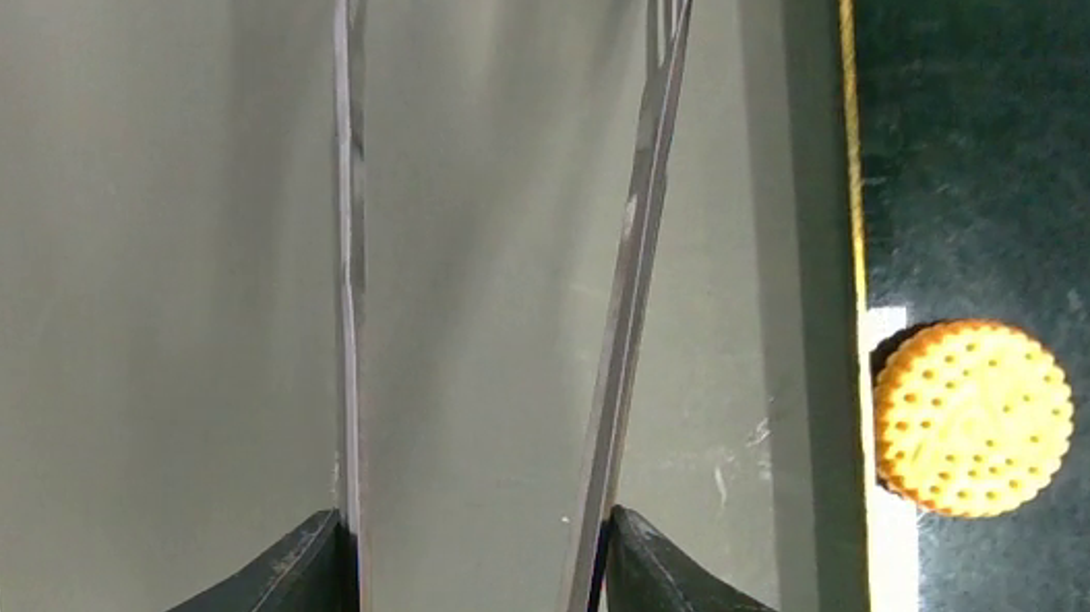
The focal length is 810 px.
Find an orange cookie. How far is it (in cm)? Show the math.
Location: (971, 395)
Opposite edges: (875, 418), (1070, 418)
Size in pixels = 1070 - 875 = 195 px
Actual size: about 4.8 cm
Distance = focal length * actual size / size in pixels = 810 * 4.8 / 195 = 19.9 cm
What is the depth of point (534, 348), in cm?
20.3
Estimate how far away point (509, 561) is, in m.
0.210
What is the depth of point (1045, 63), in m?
0.194
